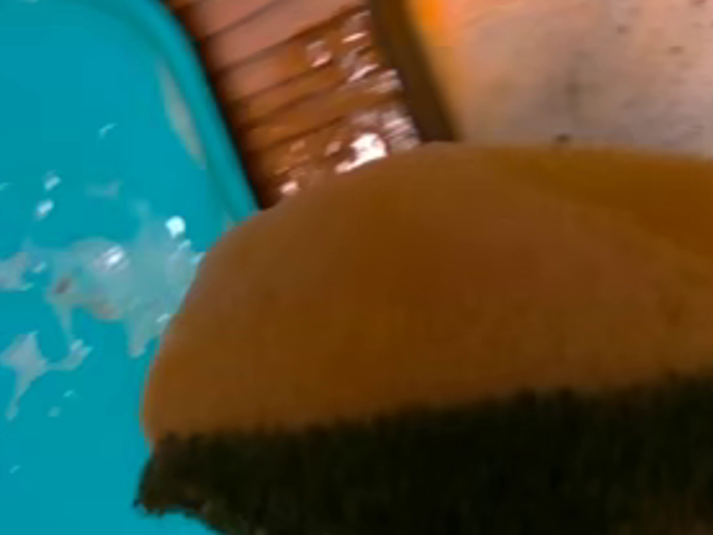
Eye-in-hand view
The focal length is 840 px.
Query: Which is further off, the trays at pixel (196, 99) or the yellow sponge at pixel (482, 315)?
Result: The trays
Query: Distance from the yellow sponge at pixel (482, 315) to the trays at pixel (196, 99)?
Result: ~7.1 in
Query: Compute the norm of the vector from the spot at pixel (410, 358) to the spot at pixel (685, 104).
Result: ~6.9 in
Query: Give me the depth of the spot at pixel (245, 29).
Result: ~9.5 in
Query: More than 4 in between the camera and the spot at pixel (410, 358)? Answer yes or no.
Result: No
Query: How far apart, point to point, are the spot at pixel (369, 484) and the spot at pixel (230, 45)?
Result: ~7.6 in
